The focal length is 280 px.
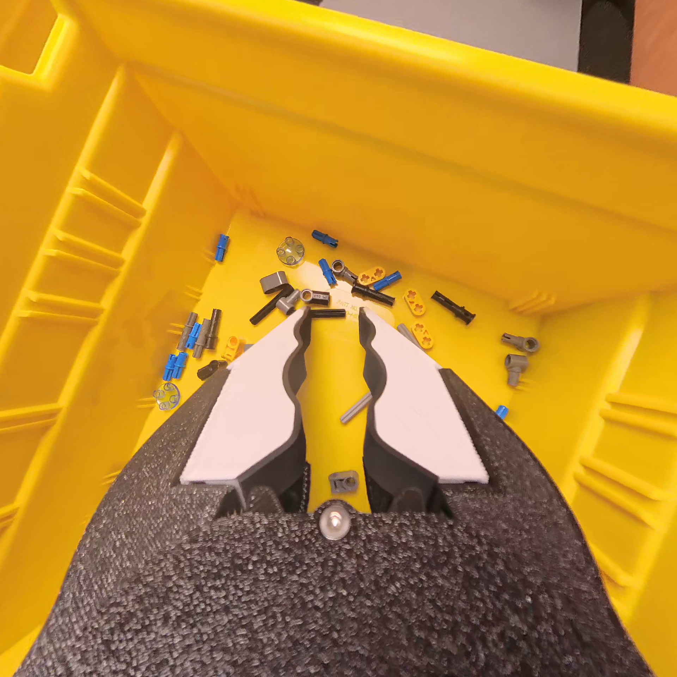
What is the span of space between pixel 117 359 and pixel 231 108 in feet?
0.395

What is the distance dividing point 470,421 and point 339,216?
108mm

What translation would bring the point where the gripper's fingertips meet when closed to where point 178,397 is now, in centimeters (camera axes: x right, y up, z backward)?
(-9.3, -4.9, -1.3)

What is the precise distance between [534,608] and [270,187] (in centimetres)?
16.1

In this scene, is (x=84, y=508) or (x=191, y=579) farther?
(x=84, y=508)

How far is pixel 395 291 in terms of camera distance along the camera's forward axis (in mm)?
156

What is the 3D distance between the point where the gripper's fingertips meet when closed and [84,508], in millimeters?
173

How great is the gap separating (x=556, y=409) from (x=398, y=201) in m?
0.104

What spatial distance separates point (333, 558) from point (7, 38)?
0.200 metres

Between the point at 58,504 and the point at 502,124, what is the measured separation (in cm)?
22.9

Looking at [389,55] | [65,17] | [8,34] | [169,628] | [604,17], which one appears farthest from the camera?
[604,17]

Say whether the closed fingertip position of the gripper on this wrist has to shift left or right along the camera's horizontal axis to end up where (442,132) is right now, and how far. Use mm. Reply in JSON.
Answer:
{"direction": "right", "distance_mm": 27}

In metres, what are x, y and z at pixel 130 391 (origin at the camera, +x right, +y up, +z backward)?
(-0.111, -0.028, -0.152)

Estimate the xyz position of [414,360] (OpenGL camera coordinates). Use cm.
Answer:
(2.6, -0.8, -9.9)

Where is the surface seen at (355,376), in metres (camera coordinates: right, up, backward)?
(0.010, -0.021, -0.155)

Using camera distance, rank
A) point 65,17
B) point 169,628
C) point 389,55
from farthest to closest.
point 65,17
point 389,55
point 169,628

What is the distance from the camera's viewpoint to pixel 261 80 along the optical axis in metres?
0.081

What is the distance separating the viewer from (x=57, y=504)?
0.452ft

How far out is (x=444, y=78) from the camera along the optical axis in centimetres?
6.1

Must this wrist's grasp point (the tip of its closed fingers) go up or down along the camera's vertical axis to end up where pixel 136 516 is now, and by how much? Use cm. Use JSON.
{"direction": "down", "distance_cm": 4.9}

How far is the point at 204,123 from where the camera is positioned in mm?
111

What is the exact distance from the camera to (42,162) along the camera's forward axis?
90 millimetres

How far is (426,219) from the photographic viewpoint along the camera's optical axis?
0.366ft

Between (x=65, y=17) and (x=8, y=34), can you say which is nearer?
(x=65, y=17)

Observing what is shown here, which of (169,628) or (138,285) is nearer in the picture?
(169,628)

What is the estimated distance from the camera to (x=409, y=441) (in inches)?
2.78

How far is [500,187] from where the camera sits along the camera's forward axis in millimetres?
83
